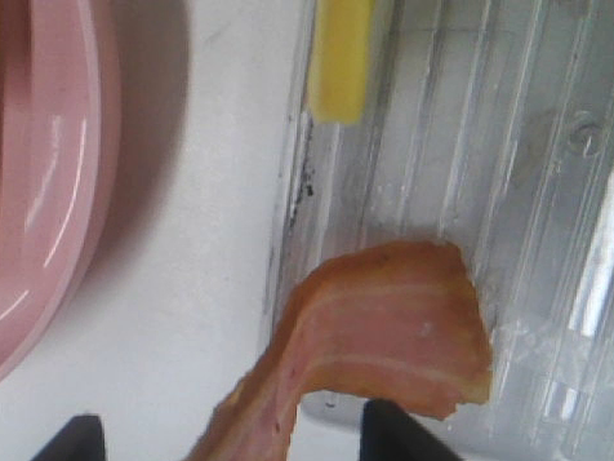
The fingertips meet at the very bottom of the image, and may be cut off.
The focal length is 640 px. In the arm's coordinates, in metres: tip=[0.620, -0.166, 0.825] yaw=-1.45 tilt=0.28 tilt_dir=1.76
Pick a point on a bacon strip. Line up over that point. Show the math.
Bacon strip: at (376, 349)
Spot straight below the gripper: (221, 454)
Gap right in the picture ≈ 0.025 m
Gap up in the picture ≈ -0.006 m (measured in the arm's xy plane; from this camera angle, the point appears above the landing spot)
Picture right, in the arm's axes = (cos(yaw), sin(yaw)) = (cos(-1.45), sin(-1.45)) = (0.121, -0.993)
Picture up, in the arm's axes = (-sin(yaw), cos(yaw)) = (0.993, 0.121)
Move = gap right · picture right + gap up · picture up = 0.025 · (0.121, -0.993) + (-0.006) · (0.993, 0.121) = (-0.003, -0.026) m
Goal = tip + move = (0.620, -0.166) + (-0.003, -0.026) = (0.617, -0.192) m
Length of the move = √((-0.003)² + (-0.026)²) = 0.026 m
Already lined up (within 0.02 m)? 0.026 ≥ 0.02, so no
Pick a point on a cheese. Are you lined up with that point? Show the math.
Cheese: at (341, 57)
Spot straight below the gripper: (221, 454)
Gap right in the picture ≈ 0.016 m
Gap up in the picture ≈ 0.070 m
Picture right, in the arm's axes = (cos(yaw), sin(yaw)) = (cos(-1.45), sin(-1.45)) = (0.121, -0.993)
Picture up, in the arm's axes = (-sin(yaw), cos(yaw)) = (0.993, 0.121)
Move = gap right · picture right + gap up · picture up = 0.016 · (0.121, -0.993) + 0.070 · (0.993, 0.121) = (0.071, -0.007) m
Goal = tip + move = (0.620, -0.166) + (0.071, -0.007) = (0.691, -0.173) m
Length of the move = √(0.071² + (-0.007)²) = 0.071 m
Lined up (within 0.02 m)? 0.071 ≥ 0.02, so no
